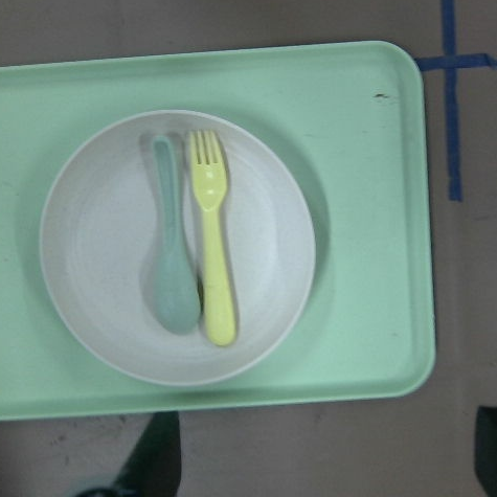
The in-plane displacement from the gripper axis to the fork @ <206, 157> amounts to 7.4 centimetres left and 10.3 centimetres up.
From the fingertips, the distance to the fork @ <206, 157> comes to 24.3 centimetres.
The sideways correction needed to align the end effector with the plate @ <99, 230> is 15.6 centimetres left.
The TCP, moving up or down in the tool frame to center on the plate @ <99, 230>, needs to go 4.9 centimetres up.
